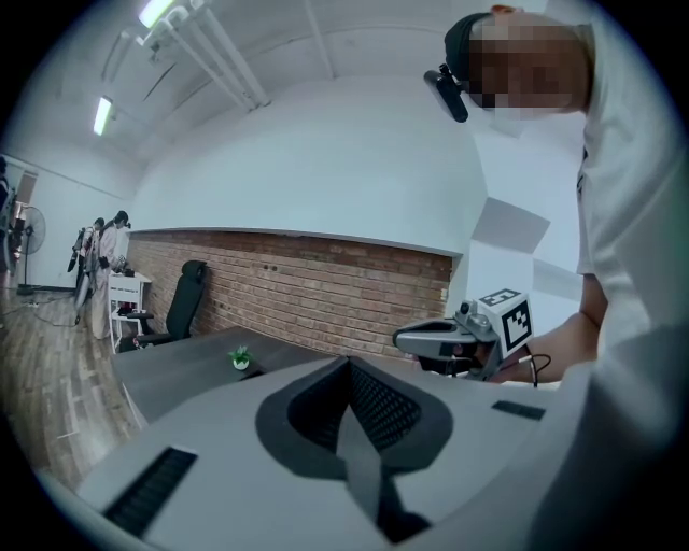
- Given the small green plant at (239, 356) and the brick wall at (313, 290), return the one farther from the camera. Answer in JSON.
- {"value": "brick wall"}
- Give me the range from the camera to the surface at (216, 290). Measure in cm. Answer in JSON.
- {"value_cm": 110.6}
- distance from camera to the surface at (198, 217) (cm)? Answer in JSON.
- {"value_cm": 104.5}
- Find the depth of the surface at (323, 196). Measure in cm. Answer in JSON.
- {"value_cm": 84.3}
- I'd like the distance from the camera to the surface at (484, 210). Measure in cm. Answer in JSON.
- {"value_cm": 53.5}
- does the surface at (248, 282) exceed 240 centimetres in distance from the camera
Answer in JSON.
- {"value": false}
